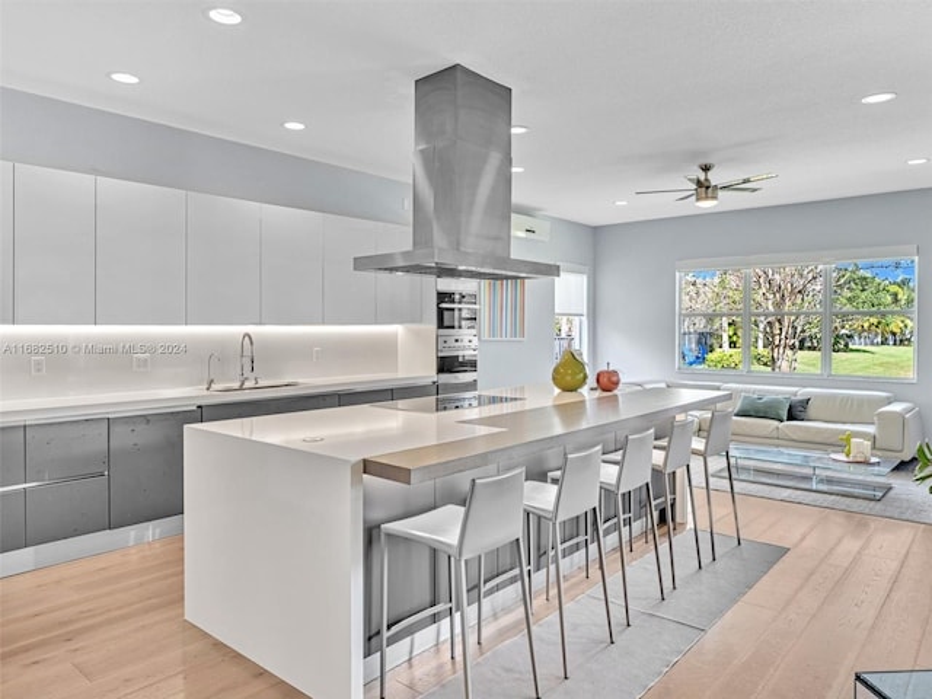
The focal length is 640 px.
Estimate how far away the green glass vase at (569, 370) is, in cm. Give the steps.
Edges: (569, 348), (569, 392)
Physical size ≈ 28.9 cm
Size in the image = 392 - 348 = 44 px
Depth = focal length * physical size / size in the image = 640 * 28.9 / 44 = 420.4 cm
